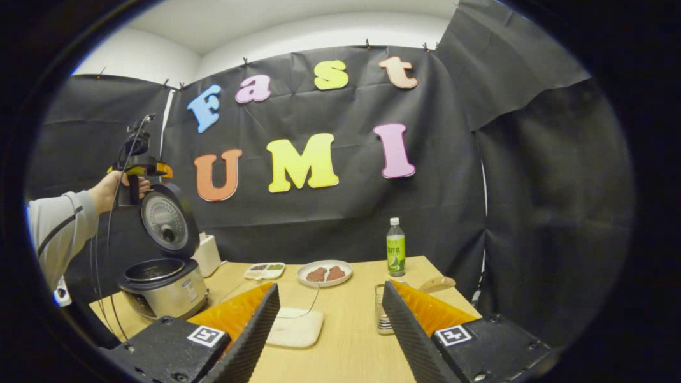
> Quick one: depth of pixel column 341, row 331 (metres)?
0.337
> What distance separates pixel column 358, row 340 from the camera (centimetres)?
30.1
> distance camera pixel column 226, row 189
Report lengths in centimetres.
93.7
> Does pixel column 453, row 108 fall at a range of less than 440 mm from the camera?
no
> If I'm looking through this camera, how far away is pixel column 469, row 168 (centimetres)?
88.6
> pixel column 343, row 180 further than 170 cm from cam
no
